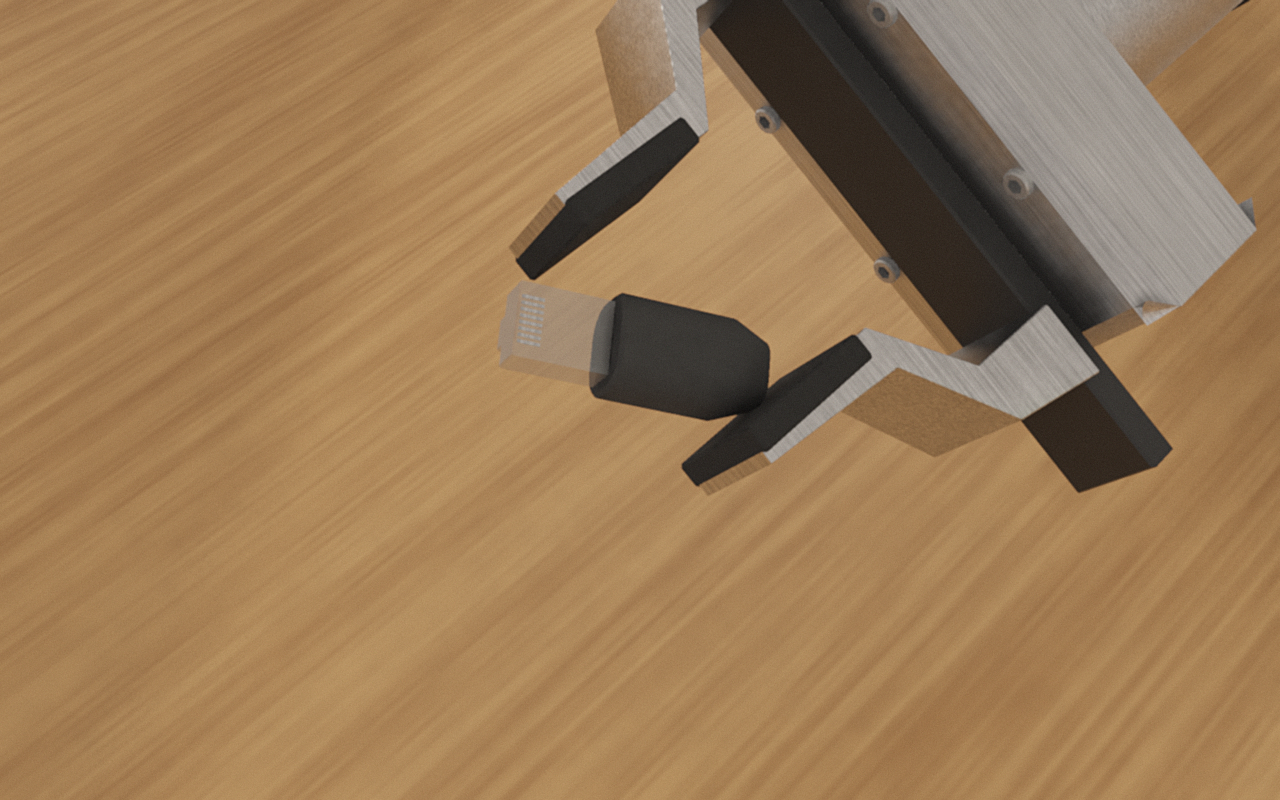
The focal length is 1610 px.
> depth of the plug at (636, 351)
Close to 9.2 in.
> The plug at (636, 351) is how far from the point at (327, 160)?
About 8.8 in apart.
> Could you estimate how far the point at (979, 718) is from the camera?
About 12.1 in from the camera.
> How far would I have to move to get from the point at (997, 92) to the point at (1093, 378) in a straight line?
It's about 1.9 in.
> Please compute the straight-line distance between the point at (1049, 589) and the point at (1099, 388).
Best guess: 3.2 in.
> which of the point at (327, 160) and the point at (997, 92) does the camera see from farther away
Looks like the point at (327, 160).
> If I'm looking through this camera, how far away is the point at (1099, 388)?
It's roughly 10.2 in from the lens.
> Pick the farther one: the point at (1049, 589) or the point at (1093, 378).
The point at (1049, 589) is farther.
